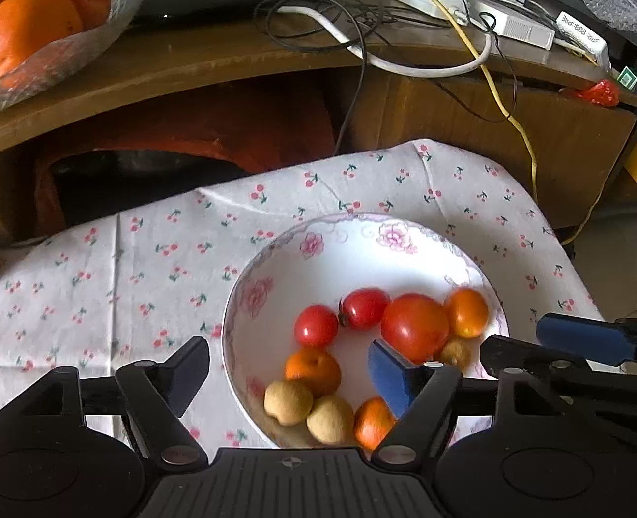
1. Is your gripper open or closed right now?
My gripper is open.
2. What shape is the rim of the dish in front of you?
Round, like a circle.
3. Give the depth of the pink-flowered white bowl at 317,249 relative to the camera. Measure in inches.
10.5
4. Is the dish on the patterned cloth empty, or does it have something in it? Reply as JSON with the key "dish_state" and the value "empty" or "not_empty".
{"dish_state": "not_empty"}
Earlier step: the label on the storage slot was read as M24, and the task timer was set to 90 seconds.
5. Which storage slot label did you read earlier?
The storage slot label I read was M24.
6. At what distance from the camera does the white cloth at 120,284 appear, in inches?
10.3
